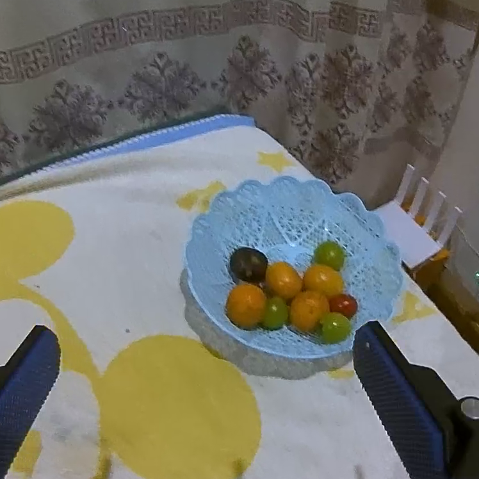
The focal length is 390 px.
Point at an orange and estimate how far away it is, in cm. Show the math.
Position in the image: (247, 303)
Edges: (227, 299), (264, 311)
Size in pixels = √((264 − 227)² + (311 − 299)²) = 39 px
Actual size ≈ 3.5 cm
Distance = focal length × actual size ÷ size in pixels = 390 × 3.5 ÷ 39 = 35.0 cm
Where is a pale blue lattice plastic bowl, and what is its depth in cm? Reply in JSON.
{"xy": [286, 216], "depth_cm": 44.3}
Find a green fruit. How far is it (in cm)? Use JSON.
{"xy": [329, 253], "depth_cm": 39.4}
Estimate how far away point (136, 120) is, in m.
0.627
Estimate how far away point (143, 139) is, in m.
0.595
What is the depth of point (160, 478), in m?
0.273
